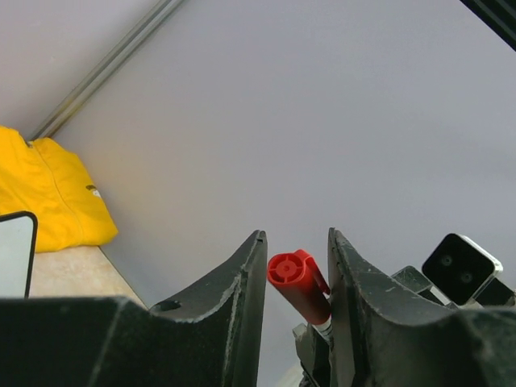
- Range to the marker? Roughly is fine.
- 11 cm
